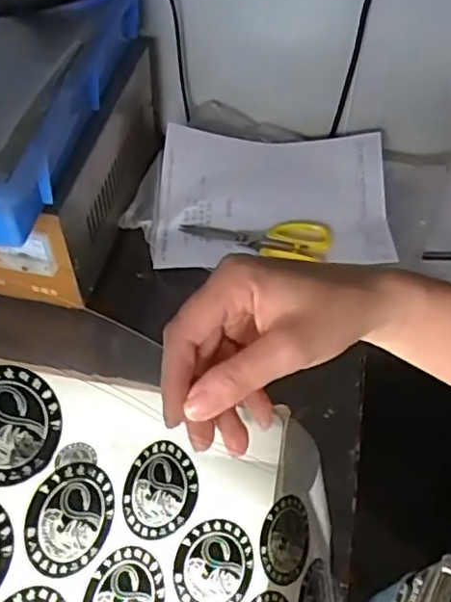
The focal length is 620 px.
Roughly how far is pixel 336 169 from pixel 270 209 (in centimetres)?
10.1

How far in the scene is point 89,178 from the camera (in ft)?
2.585

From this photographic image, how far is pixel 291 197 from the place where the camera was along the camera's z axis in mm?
816

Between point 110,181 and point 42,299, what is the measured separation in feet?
0.676

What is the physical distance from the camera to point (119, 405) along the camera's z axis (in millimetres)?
640

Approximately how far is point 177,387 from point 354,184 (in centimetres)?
59.9

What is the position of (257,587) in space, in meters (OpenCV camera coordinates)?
(0.015, 0.133, 0.284)

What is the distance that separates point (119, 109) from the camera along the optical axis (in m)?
0.775

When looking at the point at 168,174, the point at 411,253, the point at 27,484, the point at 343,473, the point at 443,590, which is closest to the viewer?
the point at 27,484

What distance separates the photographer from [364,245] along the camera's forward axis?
0.764 m

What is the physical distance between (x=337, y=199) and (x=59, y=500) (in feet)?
2.152

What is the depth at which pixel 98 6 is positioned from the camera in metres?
0.711

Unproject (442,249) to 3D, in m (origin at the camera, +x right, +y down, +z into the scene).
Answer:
(0.340, -0.080, 0.980)

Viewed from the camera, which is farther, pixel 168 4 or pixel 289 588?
pixel 168 4

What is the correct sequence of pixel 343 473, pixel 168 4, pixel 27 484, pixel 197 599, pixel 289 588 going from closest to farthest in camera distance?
pixel 27 484, pixel 197 599, pixel 289 588, pixel 343 473, pixel 168 4

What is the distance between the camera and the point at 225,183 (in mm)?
812

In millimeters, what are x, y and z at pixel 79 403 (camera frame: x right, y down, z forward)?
(-154, 108, 643)

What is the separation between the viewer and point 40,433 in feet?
0.724

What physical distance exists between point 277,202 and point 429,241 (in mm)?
291

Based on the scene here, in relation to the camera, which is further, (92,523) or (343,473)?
(343,473)

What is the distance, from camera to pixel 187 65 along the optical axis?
0.803 meters

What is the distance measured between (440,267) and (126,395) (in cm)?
59.2

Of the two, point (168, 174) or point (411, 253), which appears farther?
point (411, 253)
